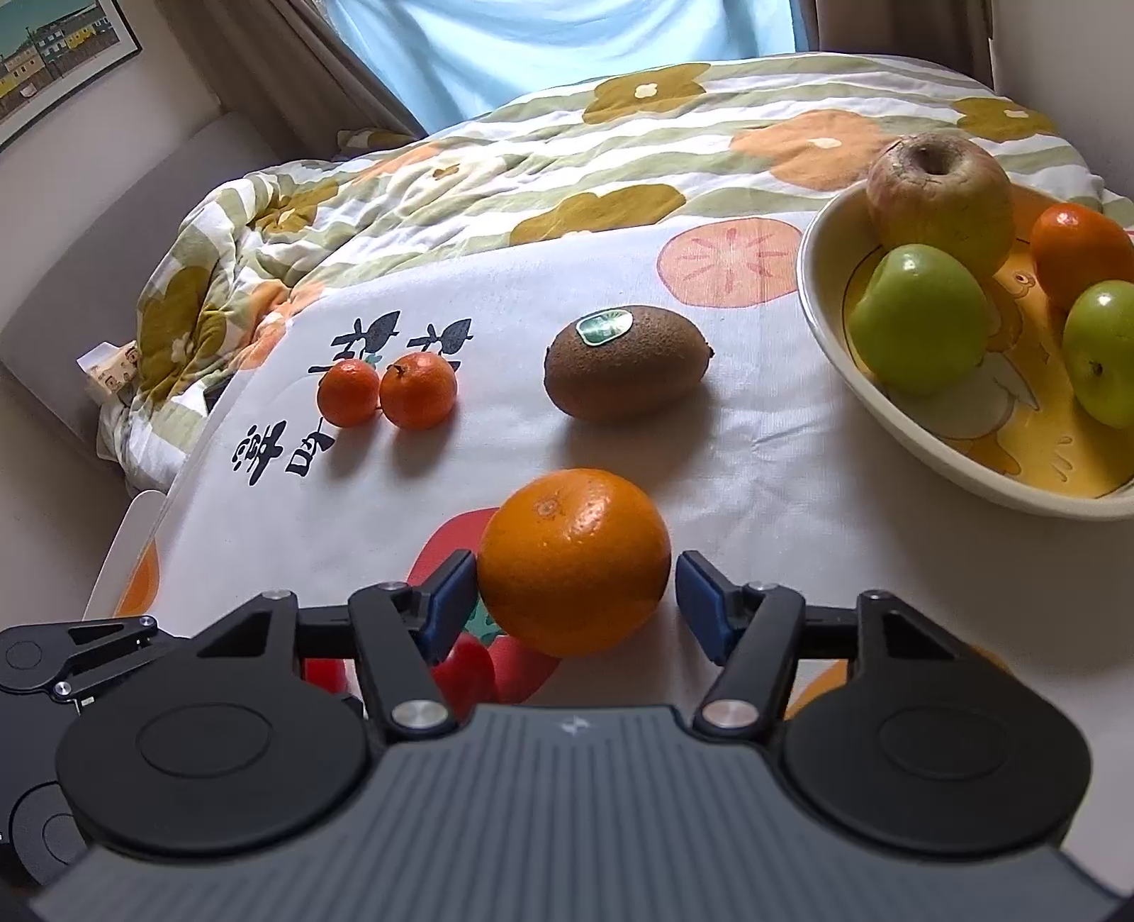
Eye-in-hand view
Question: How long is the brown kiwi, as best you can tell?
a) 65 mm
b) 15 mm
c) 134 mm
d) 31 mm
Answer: a)

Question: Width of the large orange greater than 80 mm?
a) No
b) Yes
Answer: a)

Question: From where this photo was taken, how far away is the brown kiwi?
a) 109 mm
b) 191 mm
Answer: b)

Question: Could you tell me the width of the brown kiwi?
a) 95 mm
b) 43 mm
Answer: b)

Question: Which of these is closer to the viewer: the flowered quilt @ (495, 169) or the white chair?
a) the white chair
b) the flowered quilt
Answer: a)

